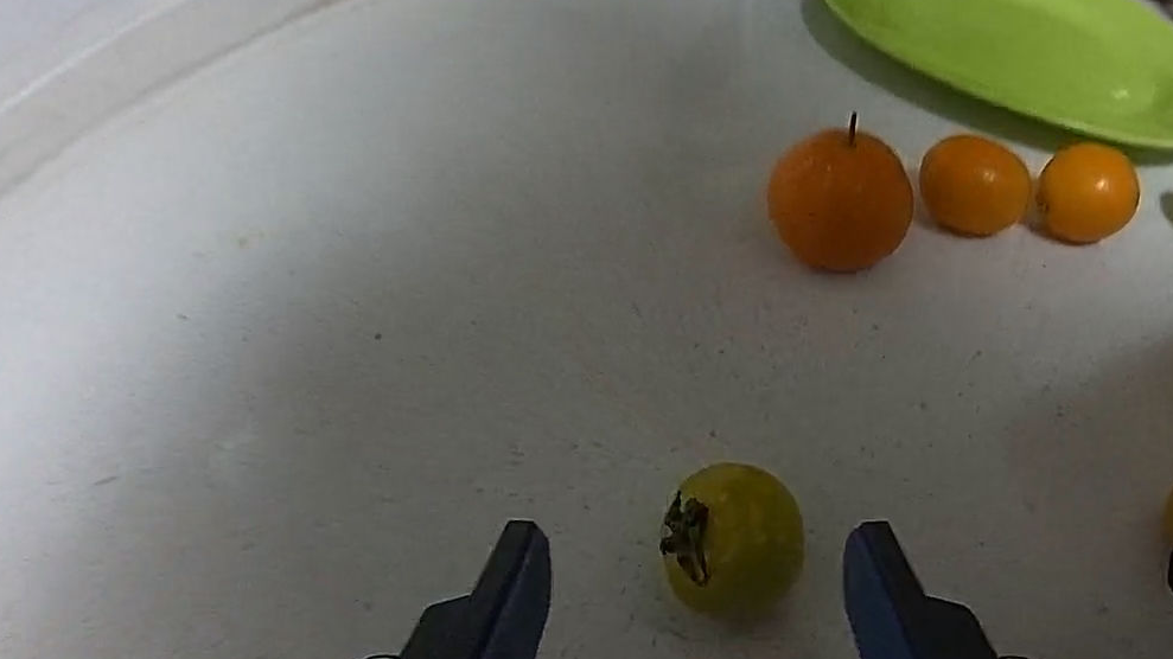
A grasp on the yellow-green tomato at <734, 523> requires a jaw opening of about 26 mm.
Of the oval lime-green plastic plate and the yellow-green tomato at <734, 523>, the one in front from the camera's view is the yellow-green tomato.
